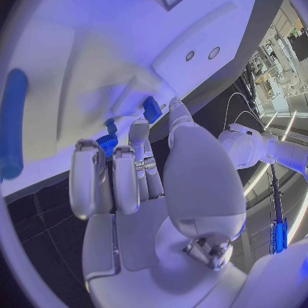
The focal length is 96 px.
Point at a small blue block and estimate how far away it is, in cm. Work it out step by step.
Location: (152, 108)
Edge pixels: (145, 101), (157, 118)
Size in pixels = √((157 − 145)² + (118 − 101)²) = 21 px
Actual size ≈ 2.8 cm
Depth = focal length × actual size / size in pixels = 96 × 2.8 / 21 = 12.8 cm
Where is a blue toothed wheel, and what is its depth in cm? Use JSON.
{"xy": [107, 143], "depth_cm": 15.1}
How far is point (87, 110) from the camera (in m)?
0.080
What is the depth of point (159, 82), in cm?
12.1
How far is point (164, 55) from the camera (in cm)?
8.3
